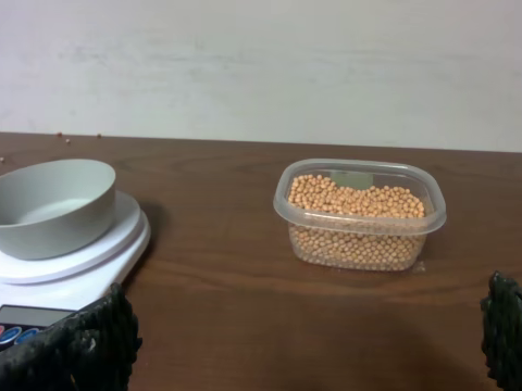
> Tapping the scale at 19,293 on its right edge sends it which way, away from the centre or toward the centre of the image? Format: JSON
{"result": "away from the centre"}
> To centre the bowl at 58,189, which direction would be productive to pan, right or left? Format: JSON
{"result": "left"}
> If we cropped this photo down to only its left half, would the part of the scale at 19,293 still be in it? Format: JSON
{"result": "yes"}
